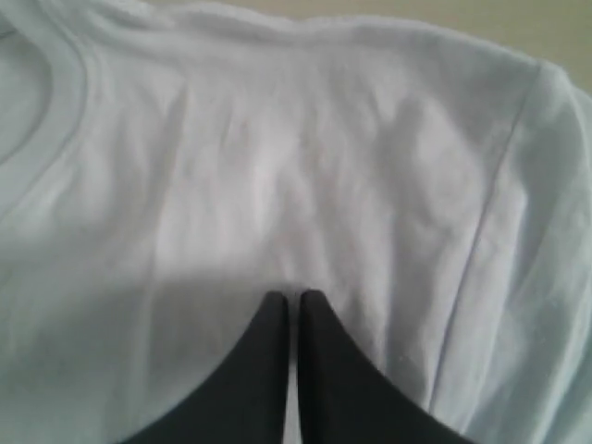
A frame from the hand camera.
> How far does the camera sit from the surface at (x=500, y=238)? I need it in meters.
The depth is 0.118 meters.
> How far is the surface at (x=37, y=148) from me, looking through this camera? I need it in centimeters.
That's 13.1 centimeters.
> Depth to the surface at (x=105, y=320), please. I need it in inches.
Close to 4.9 inches.
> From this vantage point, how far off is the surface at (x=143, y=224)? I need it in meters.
Around 0.128 meters.
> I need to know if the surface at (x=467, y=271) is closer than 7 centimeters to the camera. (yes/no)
no
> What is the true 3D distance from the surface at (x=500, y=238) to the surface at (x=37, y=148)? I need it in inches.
Close to 5.1 inches.
